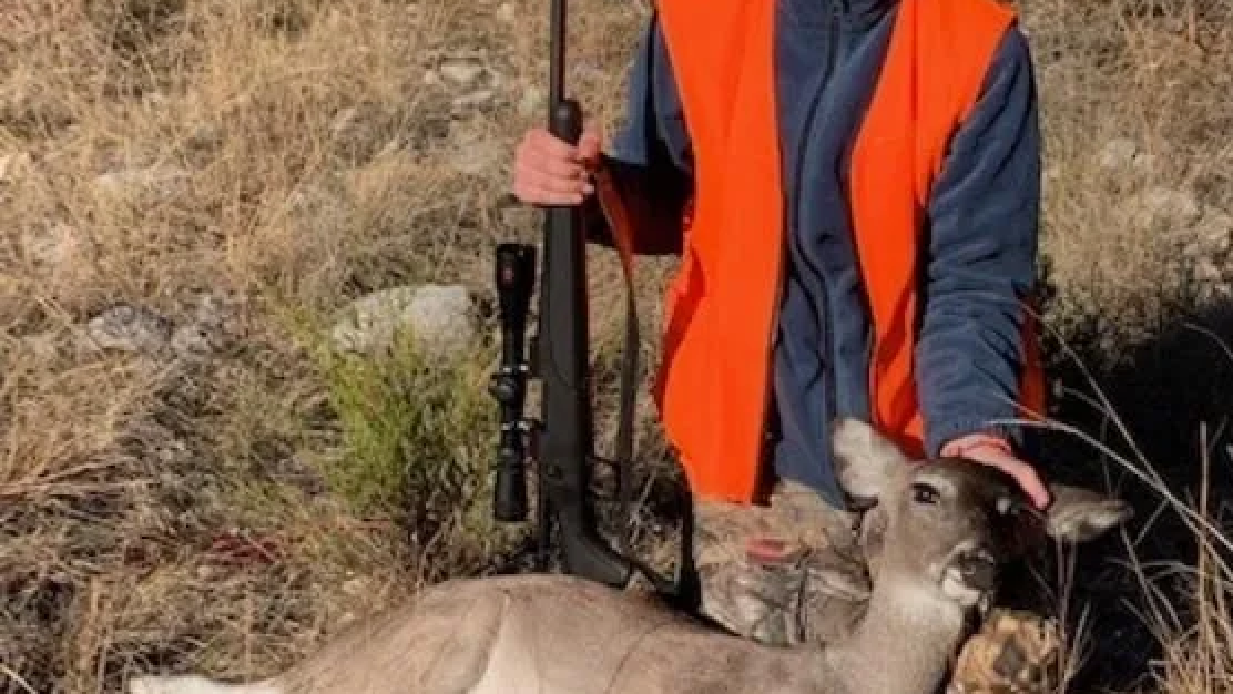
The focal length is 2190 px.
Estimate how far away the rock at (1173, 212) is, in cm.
575.0
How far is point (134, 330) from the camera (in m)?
4.895
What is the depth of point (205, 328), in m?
4.984
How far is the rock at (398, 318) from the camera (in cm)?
495.7
